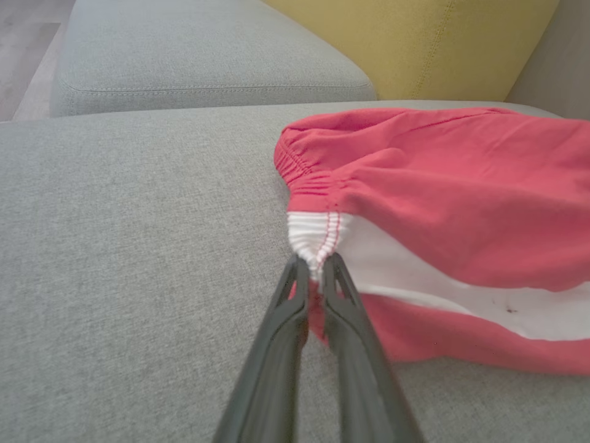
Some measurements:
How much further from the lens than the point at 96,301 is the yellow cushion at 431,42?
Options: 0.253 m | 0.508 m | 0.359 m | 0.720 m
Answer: 0.359 m
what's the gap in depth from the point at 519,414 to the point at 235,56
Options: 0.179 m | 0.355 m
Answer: 0.355 m
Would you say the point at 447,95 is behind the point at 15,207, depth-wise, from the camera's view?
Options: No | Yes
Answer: Yes
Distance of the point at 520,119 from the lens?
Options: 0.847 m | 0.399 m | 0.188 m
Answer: 0.188 m
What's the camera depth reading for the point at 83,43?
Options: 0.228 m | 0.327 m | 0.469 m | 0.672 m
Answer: 0.469 m
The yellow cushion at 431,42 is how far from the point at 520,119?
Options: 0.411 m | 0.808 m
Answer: 0.411 m
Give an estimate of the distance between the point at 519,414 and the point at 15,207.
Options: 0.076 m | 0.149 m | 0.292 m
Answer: 0.292 m
